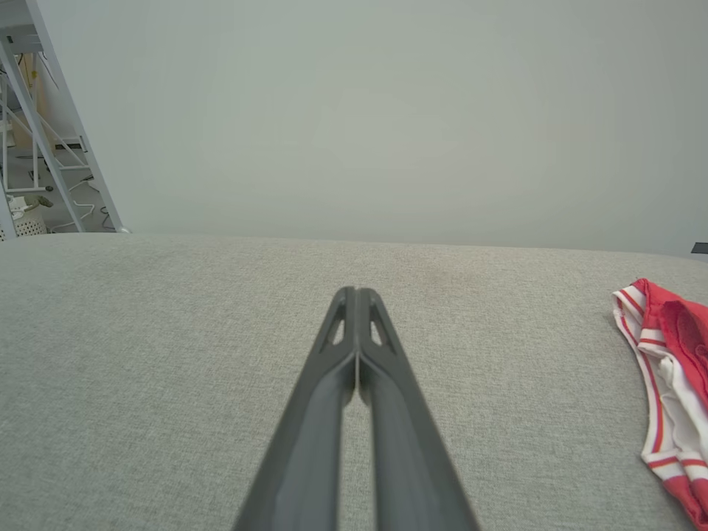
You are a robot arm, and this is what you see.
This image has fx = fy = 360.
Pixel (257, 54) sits 0.57 m from the camera.
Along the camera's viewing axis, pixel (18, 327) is 0.33 m out.
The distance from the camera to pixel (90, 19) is 0.60 m.
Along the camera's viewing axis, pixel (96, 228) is 1.50 m out.
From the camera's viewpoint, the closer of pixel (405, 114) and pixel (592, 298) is pixel (592, 298).
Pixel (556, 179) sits 0.57 m from the camera.
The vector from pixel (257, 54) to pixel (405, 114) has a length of 0.25 m.
